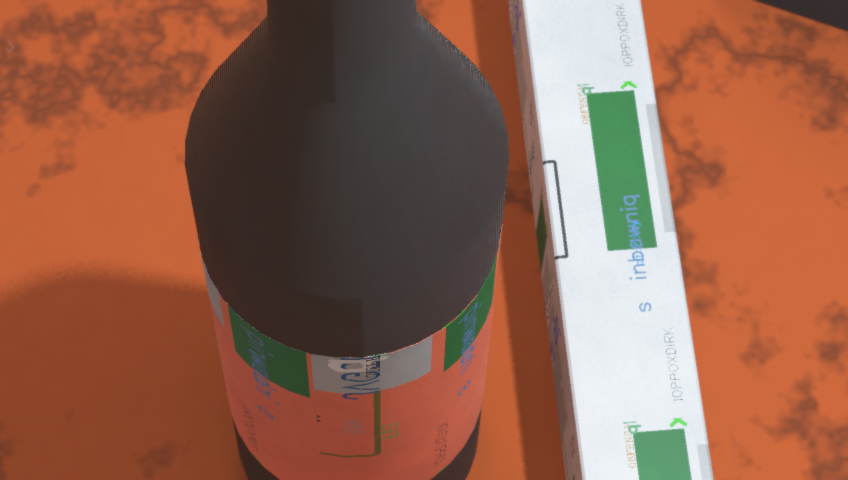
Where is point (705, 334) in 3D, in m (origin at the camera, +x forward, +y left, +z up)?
(0.681, -0.090, -0.030)

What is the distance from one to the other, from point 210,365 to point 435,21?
0.479 feet

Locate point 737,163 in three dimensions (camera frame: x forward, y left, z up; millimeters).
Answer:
(708, -104, 25)

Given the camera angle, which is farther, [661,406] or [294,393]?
[661,406]

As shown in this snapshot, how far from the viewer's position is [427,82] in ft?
1.496

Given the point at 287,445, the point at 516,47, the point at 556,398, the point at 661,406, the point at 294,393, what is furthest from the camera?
the point at 516,47

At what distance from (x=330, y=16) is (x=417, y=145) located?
0.173 ft

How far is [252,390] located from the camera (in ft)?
1.843

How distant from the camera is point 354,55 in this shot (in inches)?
16.89

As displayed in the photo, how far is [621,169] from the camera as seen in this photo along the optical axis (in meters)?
0.657

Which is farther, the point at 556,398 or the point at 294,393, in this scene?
the point at 556,398

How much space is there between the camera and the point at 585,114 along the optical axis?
0.665 m

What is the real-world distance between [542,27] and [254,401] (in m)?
0.177

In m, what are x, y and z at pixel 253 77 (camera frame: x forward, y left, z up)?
(0.458, 0.037, 0.035)

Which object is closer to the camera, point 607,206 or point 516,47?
point 607,206

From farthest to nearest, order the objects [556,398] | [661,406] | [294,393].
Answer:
[556,398], [661,406], [294,393]

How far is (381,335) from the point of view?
50.4cm

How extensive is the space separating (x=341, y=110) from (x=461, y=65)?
45 millimetres

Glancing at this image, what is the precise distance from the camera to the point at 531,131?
27.01 inches

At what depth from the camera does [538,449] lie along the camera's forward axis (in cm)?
66.4

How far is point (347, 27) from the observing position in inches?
16.52

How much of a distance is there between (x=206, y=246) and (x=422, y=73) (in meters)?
0.080

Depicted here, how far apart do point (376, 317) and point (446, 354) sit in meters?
0.047
